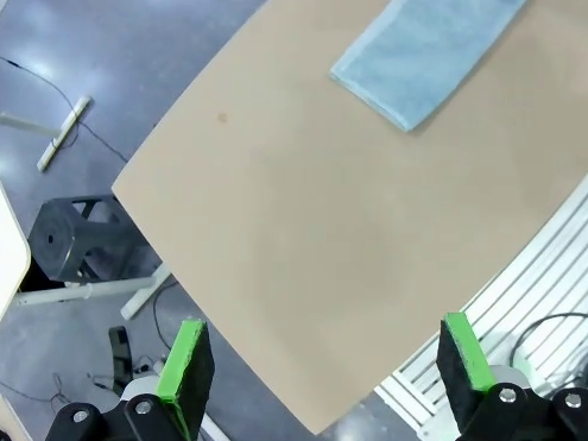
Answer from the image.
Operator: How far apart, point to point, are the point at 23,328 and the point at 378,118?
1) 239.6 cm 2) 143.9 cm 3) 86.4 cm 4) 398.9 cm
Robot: 1)
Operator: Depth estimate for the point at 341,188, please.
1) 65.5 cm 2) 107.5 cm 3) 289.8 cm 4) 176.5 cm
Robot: 1)
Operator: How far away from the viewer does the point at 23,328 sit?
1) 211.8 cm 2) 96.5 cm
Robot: 1)
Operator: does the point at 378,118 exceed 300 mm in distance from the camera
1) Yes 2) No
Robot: 1)
